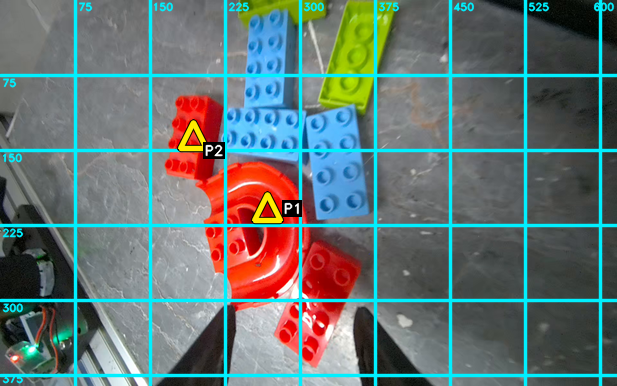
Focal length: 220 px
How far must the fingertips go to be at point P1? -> 2.9 inches away.
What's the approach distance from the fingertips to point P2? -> 4.5 inches along the approach axis.
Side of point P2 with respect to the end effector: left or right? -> From what I can see, left.
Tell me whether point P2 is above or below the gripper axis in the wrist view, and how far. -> 1.9 inches up in the wrist view.
